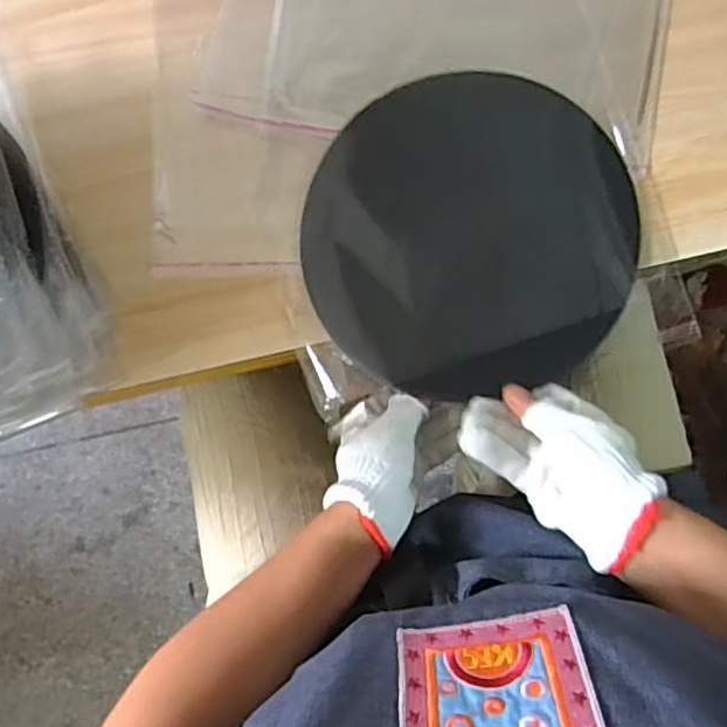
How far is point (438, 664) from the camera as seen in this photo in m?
0.30

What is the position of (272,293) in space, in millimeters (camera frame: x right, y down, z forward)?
(-69, -53, 522)

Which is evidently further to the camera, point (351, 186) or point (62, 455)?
point (62, 455)

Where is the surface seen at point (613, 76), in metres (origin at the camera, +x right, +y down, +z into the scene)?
(0.185, -0.212, 0.512)

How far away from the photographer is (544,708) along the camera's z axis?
26.7 cm

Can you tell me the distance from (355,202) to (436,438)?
0.19m

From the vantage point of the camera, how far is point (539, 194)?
506mm

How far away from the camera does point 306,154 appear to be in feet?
1.72

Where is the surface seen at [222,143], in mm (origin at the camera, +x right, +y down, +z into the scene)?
(-108, -169, 533)

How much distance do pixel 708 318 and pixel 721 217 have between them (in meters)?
0.72

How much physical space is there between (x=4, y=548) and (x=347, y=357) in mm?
1140

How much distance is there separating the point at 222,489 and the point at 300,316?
0.549 feet

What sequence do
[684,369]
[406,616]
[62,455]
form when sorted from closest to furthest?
[406,616] → [684,369] → [62,455]

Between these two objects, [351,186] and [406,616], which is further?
[351,186]

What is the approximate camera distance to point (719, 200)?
0.50 metres

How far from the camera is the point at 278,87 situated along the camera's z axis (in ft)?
1.75

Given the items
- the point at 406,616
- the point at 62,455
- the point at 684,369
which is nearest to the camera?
the point at 406,616

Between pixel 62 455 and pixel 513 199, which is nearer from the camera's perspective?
pixel 513 199

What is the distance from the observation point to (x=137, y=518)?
133.3 centimetres

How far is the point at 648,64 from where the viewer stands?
0.51 meters

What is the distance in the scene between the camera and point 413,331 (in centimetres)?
51.2

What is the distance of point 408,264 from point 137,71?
260 millimetres

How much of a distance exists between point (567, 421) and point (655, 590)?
0.373 feet
